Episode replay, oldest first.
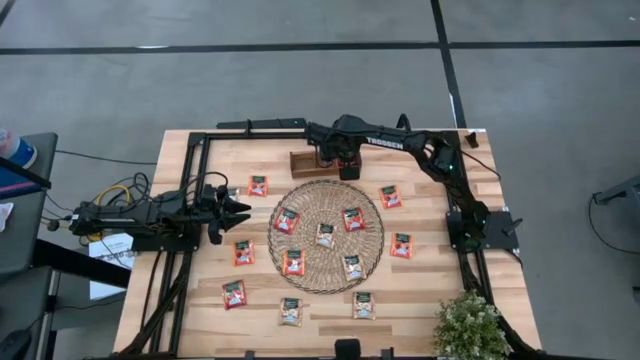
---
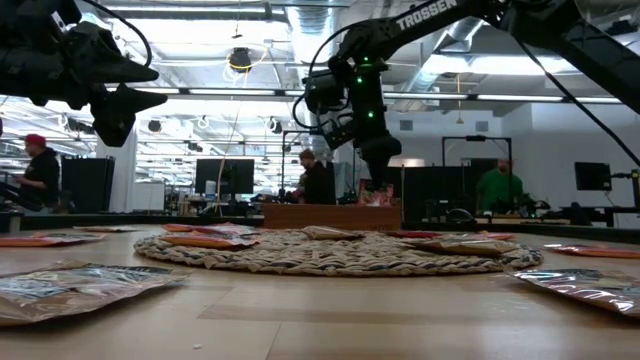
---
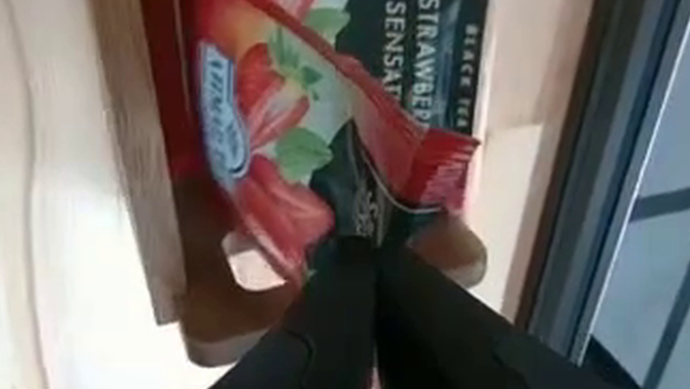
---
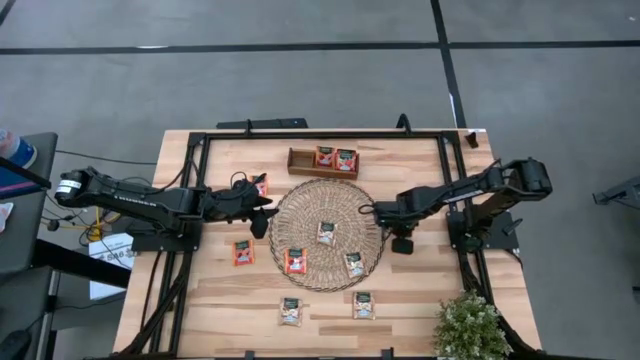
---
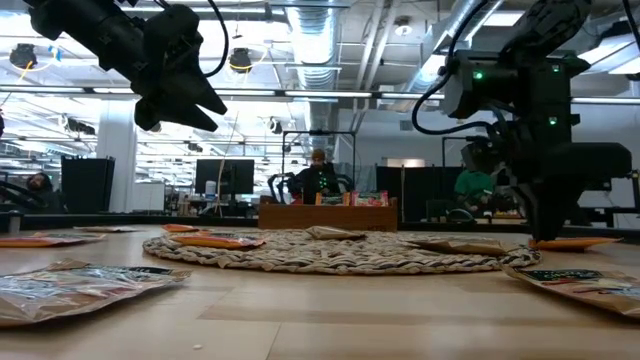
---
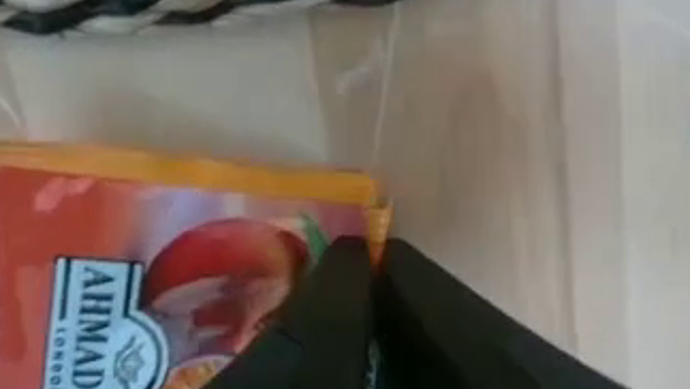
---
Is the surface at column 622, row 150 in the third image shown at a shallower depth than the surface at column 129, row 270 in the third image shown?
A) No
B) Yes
A
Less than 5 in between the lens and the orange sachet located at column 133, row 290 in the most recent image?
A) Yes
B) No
A
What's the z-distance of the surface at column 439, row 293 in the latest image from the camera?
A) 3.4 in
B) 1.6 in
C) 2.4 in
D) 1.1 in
A
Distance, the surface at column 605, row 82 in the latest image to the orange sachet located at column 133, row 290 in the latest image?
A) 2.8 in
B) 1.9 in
A
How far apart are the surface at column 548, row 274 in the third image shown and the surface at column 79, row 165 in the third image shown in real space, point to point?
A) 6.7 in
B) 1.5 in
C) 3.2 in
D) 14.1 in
A
